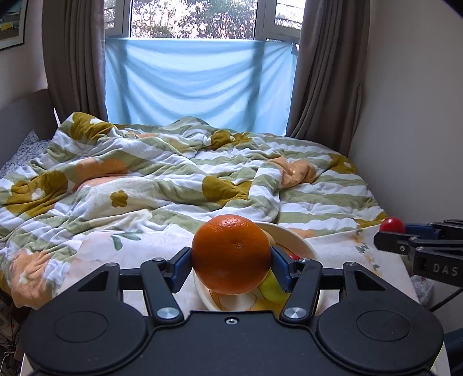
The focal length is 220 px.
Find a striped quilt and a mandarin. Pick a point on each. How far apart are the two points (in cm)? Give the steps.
Striped quilt: pixel (132, 179), depth ≈ 72.1 cm
Mandarin: pixel (230, 250), depth ≈ 12.3 cm
Gap in the image plane ≈ 37.4 cm
Depth gap = 72.1 - 12.3 = 59.8 cm
Total distance = √(gap in the image plane² + depth gap²) = √(37.4² + 59.8²) = 70.5 cm
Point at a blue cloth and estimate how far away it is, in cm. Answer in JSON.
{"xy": [237, 85], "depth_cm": 128.4}
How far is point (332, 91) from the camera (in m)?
1.137
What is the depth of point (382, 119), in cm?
89.8
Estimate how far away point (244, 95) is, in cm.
132.8
